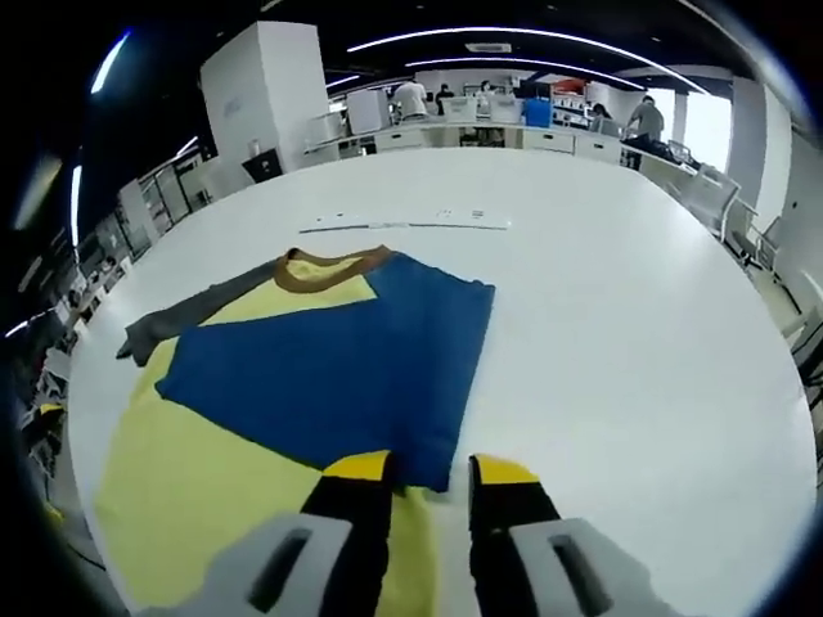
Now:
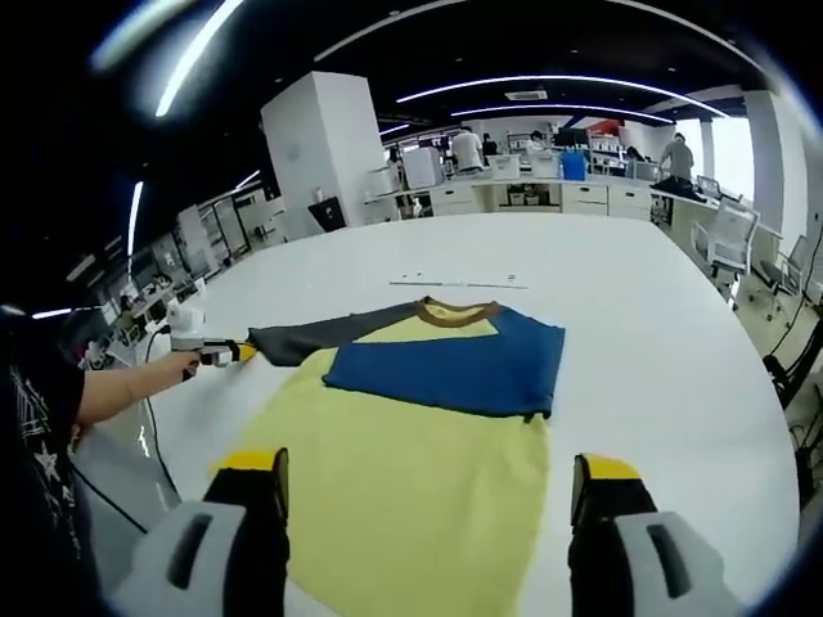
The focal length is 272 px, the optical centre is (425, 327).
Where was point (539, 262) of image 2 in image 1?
[514, 196]
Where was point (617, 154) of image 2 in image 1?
[581, 111]
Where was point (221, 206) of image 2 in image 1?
[163, 176]
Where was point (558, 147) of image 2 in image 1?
[518, 99]
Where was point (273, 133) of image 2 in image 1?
[211, 89]
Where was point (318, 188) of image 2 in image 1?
[255, 140]
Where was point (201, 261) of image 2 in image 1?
[142, 237]
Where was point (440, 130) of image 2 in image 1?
[392, 80]
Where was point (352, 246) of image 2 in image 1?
[275, 194]
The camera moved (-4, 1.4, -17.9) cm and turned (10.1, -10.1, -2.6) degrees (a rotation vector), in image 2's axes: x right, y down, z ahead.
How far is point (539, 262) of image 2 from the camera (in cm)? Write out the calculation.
Match in image 1: (514, 196)
Lens distortion: too large to triangulate
Depth by eye ≈ 54.0 cm
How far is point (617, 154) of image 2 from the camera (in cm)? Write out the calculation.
Match in image 1: (581, 111)
Lens distortion: too large to triangulate
Depth by eye ≈ 351.8 cm
